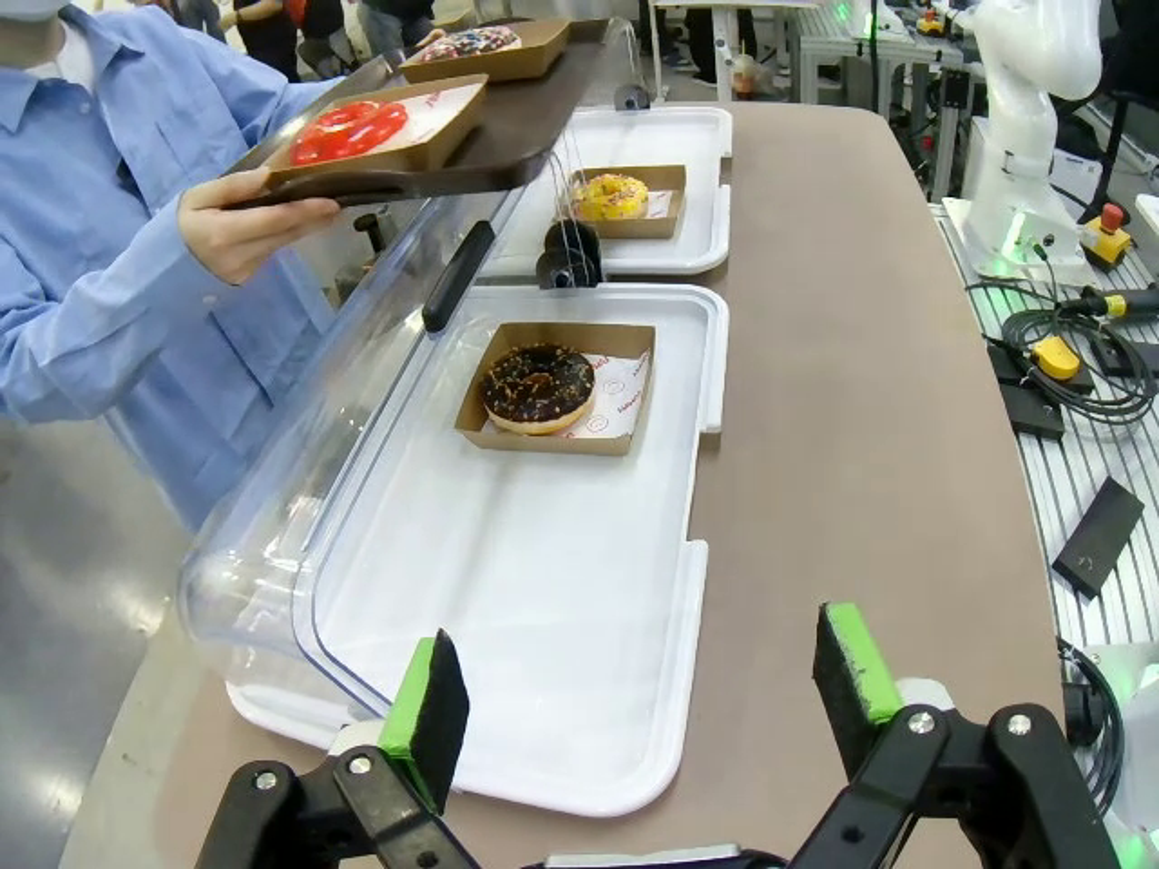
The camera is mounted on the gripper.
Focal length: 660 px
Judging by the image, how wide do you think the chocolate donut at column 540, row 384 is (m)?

0.090 m.

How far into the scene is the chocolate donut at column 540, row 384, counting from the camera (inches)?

20.7 in.

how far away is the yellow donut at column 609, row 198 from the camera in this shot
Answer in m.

0.716 m.

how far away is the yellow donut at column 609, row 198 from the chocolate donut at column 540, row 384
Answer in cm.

30.7 cm.

